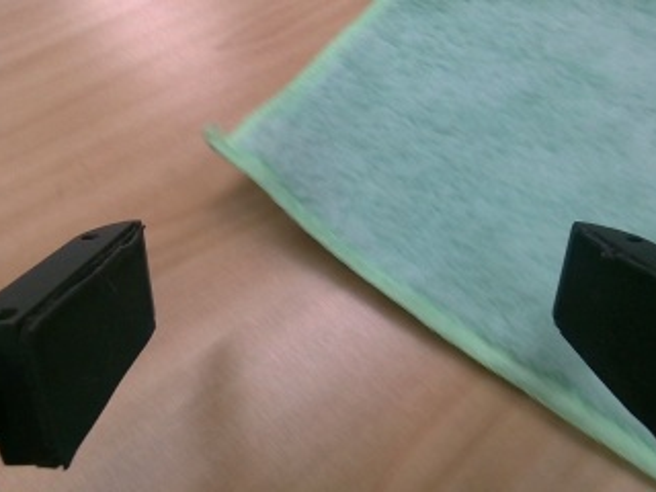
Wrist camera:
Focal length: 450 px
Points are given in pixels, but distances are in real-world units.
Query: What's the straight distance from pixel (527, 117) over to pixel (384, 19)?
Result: 76 mm
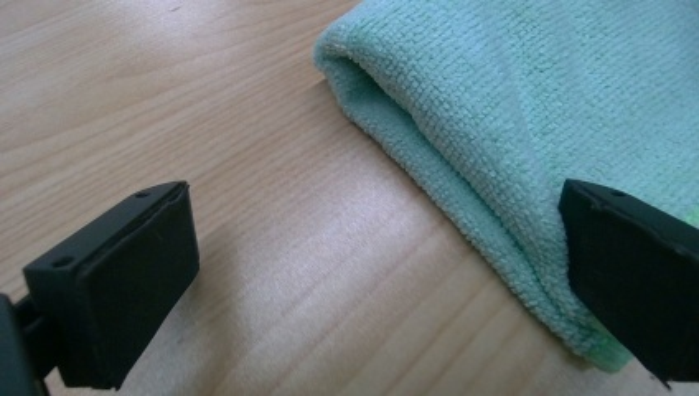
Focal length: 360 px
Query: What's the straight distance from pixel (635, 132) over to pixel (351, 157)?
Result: 81 mm
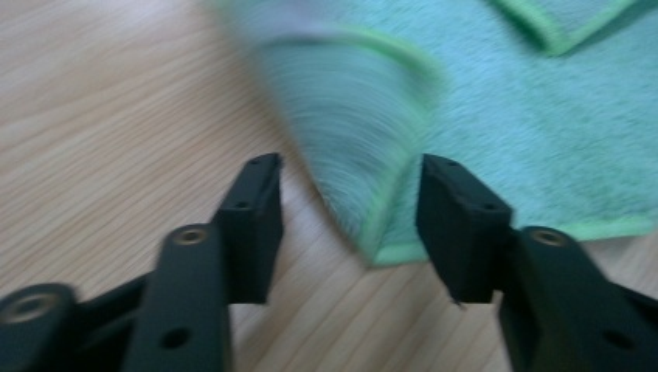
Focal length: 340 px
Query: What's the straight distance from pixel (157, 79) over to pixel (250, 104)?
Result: 41 mm
